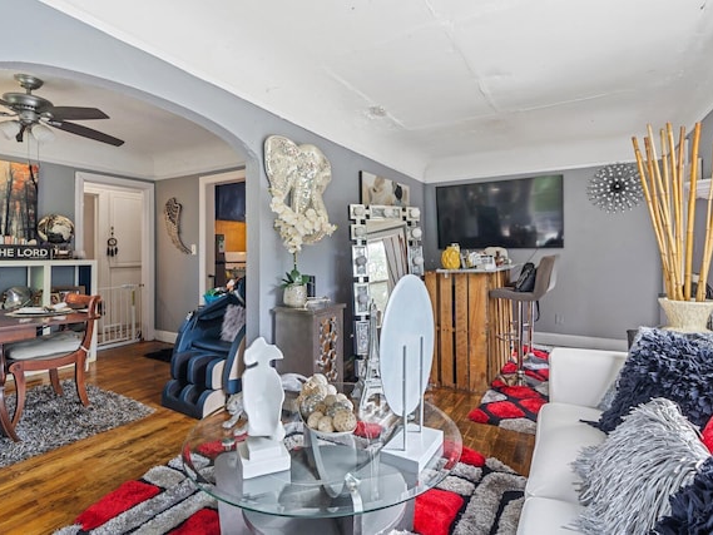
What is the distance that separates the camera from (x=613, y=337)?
452 cm

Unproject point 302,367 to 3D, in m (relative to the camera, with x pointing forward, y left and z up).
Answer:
(2.68, 0.38, -0.71)

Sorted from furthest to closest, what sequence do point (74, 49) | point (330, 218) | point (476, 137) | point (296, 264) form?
point (476, 137) > point (330, 218) > point (296, 264) > point (74, 49)

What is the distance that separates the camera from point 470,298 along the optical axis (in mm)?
3322

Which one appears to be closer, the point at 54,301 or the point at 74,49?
the point at 74,49

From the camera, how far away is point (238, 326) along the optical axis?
10.7 ft

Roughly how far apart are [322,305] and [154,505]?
5.28ft

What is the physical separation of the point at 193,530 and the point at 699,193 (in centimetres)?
371

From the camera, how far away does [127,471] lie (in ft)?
6.82

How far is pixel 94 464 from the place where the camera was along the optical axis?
7.07ft

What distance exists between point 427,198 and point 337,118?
8.04ft

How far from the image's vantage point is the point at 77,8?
1.65 meters

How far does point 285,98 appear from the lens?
2.82 meters

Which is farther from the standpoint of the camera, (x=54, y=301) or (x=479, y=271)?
(x=54, y=301)

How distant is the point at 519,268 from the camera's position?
493cm

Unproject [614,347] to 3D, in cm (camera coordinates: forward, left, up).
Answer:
(448, -306, -95)

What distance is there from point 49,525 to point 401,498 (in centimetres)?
165

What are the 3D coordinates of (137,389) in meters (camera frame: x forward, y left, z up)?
(3.37, 1.97, -1.09)

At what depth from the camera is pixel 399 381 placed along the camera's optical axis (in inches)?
50.7

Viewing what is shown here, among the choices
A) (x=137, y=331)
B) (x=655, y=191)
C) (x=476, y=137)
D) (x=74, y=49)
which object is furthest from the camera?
(x=137, y=331)

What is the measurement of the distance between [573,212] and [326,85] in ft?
11.4

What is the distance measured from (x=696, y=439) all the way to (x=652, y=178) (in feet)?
5.32

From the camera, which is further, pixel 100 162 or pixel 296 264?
pixel 100 162
